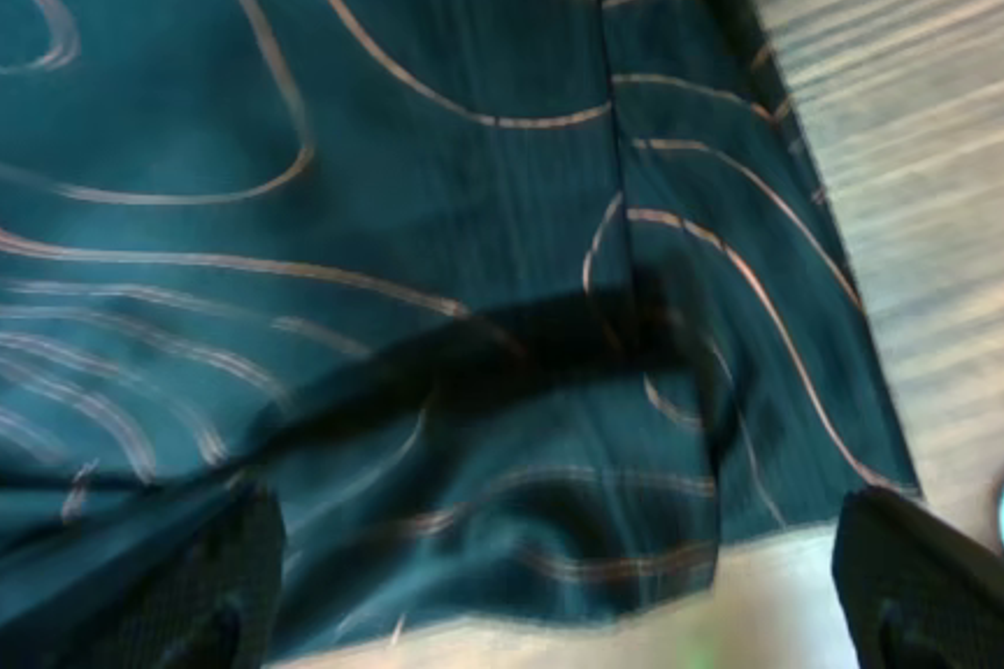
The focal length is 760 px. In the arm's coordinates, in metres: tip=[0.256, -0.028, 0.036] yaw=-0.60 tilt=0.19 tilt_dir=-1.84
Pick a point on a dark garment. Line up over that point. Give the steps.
Dark garment: pixel (324, 207)
Where the gripper would land: (544, 315)
Offset right in the picture ≈ -0.034 m
Offset up in the picture ≈ 0.021 m
Picture right, in the arm's axes = (cos(yaw), sin(yaw)) = (cos(-0.60), sin(-0.60)) = (0.825, -0.565)
Picture up, in the arm's axes = (-sin(yaw), cos(yaw)) = (0.565, 0.825)
Move = offset right × picture right + offset up × picture up = -0.034 × (0.825, -0.565) + 0.021 × (0.565, 0.825) = (-0.016, 0.037) m
Goal = tip + move = (0.256, -0.028) + (-0.016, 0.037) = (0.240, 0.009) m
Distance to move = √((-0.016)² + 0.037²) = 0.040 m
Lined up already (within 0.02 m)? 0.040 ≥ 0.02, so no
